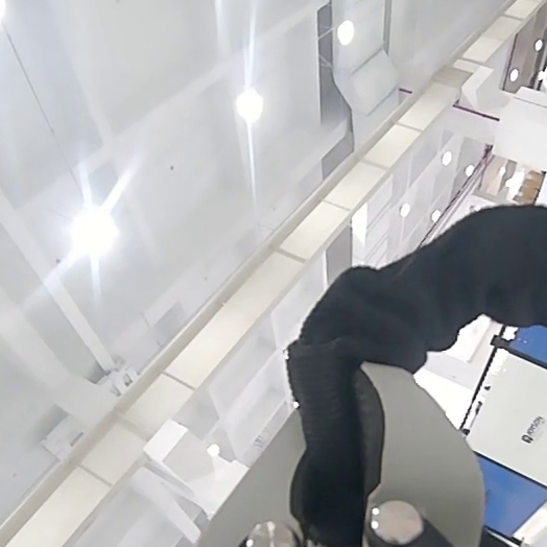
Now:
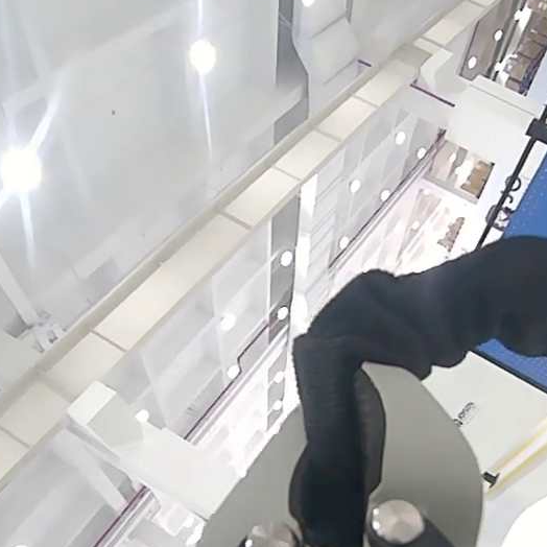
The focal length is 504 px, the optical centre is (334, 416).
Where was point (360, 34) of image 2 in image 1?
[399, 64]
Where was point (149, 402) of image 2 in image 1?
[219, 436]
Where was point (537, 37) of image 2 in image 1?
out of view
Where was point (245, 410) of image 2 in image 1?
hidden
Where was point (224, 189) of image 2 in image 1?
[278, 227]
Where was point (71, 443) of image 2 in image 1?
[149, 479]
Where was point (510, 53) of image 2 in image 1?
out of view
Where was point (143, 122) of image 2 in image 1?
[199, 173]
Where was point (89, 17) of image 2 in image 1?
[143, 83]
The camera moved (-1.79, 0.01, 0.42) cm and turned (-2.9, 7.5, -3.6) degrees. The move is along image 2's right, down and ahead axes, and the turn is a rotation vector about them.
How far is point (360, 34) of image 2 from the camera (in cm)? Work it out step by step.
In image 1: (399, 64)
Lens distortion: too large to triangulate
Depth: about 530.3 cm
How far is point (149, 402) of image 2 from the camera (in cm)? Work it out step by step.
In image 1: (219, 436)
Lens distortion: small
Without the rotation = (219, 436) rotated by (2.9, -7.5, 3.6) degrees = (147, 401)
Parallax in x = 147 - 149 = -2 px, too small to triangulate
Depth: about 533.1 cm
